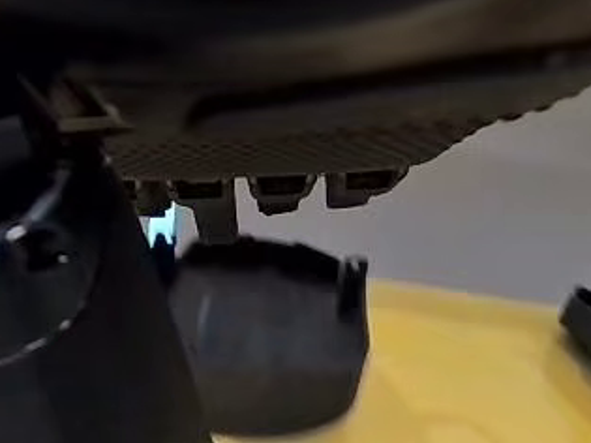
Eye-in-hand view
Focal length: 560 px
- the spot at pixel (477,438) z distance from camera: 29.6cm
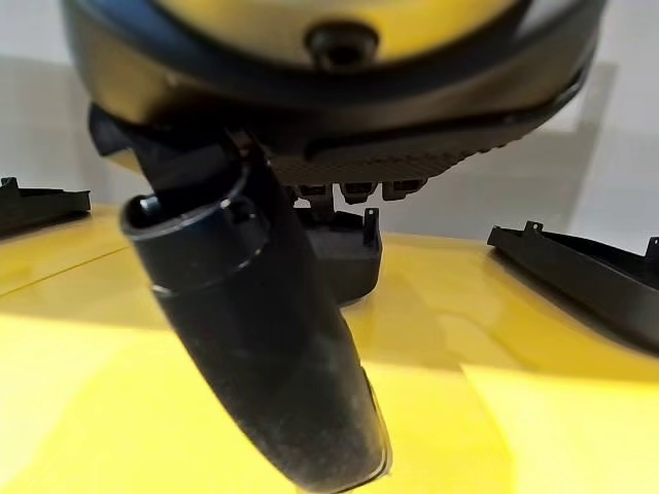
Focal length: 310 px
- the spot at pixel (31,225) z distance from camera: 37.7cm
